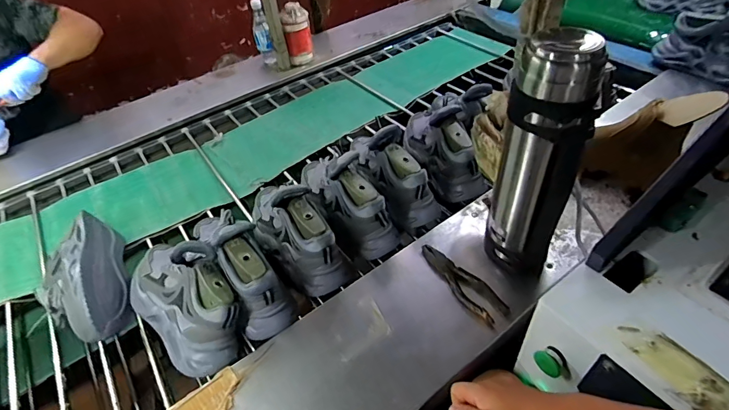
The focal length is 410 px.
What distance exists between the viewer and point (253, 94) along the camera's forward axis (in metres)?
1.392

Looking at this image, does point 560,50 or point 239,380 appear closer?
point 560,50

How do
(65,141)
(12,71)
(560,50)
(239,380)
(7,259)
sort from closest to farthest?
1. (560,50)
2. (239,380)
3. (7,259)
4. (12,71)
5. (65,141)

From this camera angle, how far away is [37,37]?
1.270 m

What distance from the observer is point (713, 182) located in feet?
2.306

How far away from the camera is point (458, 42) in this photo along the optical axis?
1.661 meters

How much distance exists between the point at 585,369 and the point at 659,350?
3.53 inches

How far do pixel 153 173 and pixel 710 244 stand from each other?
120.5cm

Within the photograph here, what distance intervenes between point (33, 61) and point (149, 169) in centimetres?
46.7

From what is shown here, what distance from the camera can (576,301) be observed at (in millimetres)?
531

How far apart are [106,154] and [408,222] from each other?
96.0 centimetres

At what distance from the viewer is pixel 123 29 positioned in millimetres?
2405

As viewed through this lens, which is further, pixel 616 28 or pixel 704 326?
pixel 616 28

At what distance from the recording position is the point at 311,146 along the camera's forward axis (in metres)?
1.141

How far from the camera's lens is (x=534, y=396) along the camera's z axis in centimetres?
45.9

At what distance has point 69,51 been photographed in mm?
1289

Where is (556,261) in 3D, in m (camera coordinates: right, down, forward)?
(0.365, 0.107, 0.770)

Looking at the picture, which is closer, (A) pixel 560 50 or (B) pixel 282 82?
(A) pixel 560 50

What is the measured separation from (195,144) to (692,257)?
1198 mm

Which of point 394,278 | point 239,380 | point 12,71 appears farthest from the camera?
point 12,71

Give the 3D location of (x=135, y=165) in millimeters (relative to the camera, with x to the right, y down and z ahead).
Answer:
(-670, -116, 1190)

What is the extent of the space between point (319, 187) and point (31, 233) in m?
0.742

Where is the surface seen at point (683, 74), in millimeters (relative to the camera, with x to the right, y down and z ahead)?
(1061, -435, 1330)
